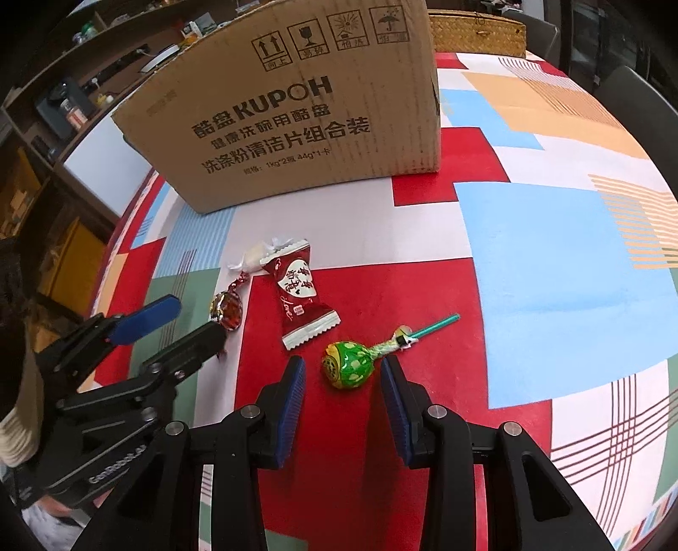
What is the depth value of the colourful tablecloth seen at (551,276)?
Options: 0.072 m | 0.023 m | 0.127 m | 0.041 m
0.127 m
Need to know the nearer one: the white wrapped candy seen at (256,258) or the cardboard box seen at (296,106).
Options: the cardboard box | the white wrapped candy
the cardboard box
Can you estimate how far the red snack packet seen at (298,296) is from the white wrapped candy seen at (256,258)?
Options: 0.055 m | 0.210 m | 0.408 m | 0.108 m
0.055 m
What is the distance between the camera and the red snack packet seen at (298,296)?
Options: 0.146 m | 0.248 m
0.146 m
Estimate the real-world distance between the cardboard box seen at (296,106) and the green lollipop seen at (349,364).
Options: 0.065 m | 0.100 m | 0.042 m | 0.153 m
0.153 m
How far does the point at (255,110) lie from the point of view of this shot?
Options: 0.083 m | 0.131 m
0.131 m
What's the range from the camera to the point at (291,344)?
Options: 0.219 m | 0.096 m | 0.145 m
0.145 m
